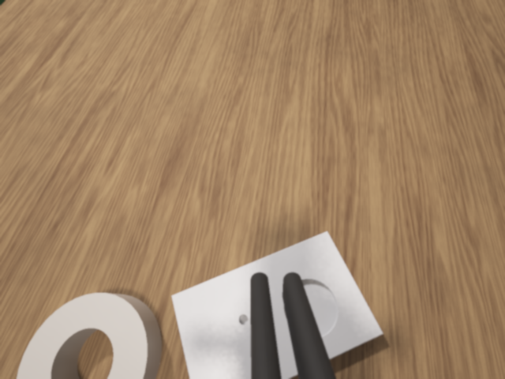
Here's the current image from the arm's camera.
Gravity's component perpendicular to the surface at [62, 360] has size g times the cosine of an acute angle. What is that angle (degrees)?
90 degrees.
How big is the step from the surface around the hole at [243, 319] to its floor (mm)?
5 mm.
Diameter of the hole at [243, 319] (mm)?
5 mm.
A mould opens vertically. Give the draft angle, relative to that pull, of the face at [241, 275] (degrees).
90 degrees.
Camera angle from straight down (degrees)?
26 degrees.
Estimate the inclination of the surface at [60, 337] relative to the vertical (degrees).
90 degrees.
